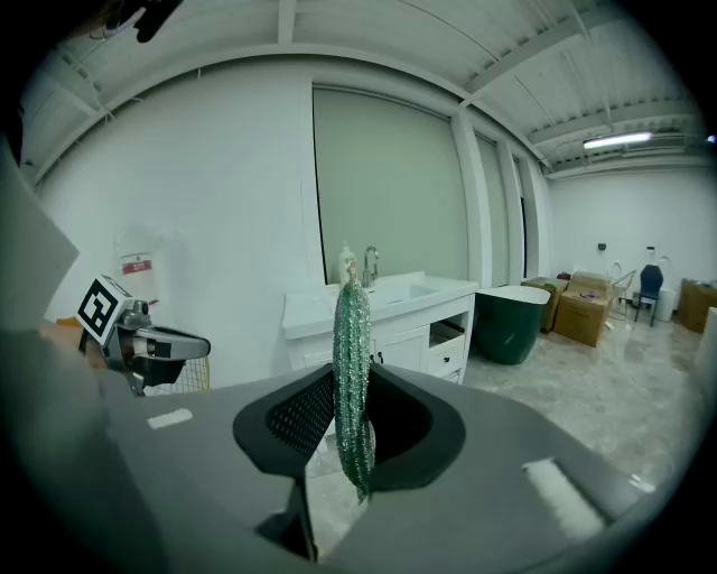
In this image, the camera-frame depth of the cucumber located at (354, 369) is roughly 0.08 m.
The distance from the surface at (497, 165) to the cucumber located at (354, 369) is 3.10 m.
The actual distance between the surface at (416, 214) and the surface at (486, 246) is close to 0.88 m.
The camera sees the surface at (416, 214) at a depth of 1.37 m.
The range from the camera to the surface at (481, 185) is 1.40 m.
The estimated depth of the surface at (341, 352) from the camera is 0.09 m.
